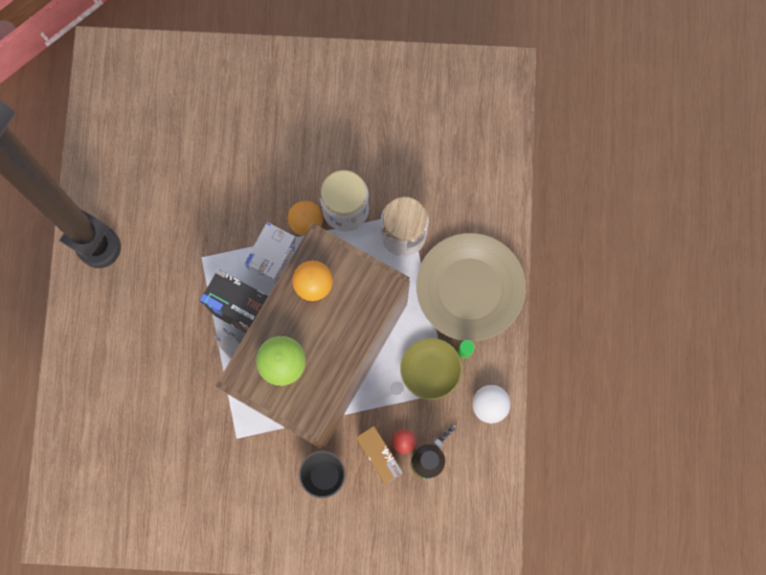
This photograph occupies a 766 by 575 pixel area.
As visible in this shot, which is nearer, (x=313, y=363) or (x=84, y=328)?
(x=313, y=363)

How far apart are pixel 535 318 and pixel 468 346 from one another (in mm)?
867

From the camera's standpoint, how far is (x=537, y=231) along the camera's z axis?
9.490 ft

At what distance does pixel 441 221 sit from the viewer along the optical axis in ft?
6.955

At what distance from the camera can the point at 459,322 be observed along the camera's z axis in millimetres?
2078

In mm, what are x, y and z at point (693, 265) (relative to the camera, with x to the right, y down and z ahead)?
(780, -54, 2876)

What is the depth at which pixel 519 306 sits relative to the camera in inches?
81.46

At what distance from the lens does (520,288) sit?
6.815 ft

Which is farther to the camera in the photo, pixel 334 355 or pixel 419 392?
pixel 419 392

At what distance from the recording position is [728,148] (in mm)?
2931

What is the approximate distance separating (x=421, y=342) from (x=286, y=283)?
31.9cm

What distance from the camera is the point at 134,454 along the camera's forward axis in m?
2.045

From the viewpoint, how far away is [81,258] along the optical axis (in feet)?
6.802

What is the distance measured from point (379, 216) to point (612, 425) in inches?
39.56

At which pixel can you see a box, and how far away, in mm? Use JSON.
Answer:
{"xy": [379, 455], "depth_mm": 1876}

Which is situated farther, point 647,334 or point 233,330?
point 647,334

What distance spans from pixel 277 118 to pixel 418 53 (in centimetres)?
29.7

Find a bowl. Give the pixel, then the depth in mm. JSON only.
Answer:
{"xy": [431, 369], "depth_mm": 2067}

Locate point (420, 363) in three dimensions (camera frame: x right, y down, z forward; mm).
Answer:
(68, 138, 2069)
